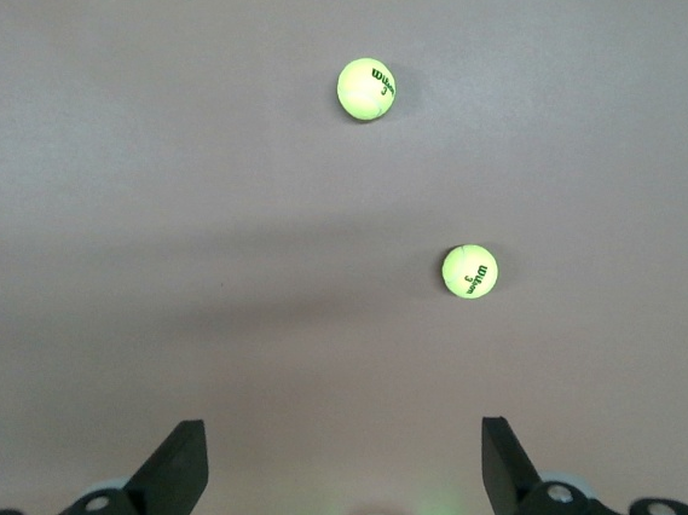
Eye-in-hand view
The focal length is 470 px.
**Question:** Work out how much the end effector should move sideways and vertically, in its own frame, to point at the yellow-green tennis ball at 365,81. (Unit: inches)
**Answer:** 0.1in to the right / 8.3in up

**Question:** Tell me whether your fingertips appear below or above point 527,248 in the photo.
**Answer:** below

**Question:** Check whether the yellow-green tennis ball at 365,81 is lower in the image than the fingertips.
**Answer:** no

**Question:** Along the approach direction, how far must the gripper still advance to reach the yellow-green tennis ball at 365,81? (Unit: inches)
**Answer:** about 15.1in

